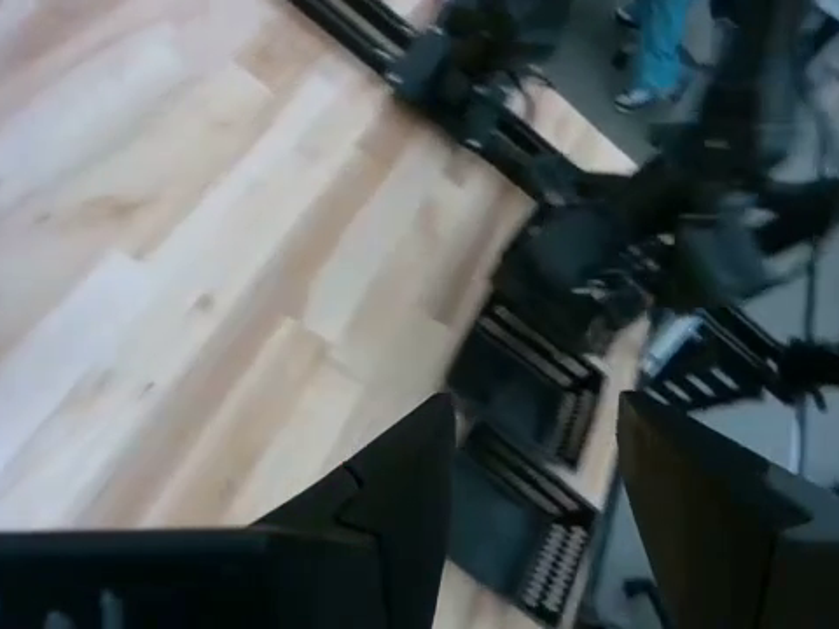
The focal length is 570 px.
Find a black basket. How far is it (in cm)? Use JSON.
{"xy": [523, 521], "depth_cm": 52.2}
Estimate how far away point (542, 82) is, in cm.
75.2
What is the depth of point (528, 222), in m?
0.506
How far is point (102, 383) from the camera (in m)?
0.389
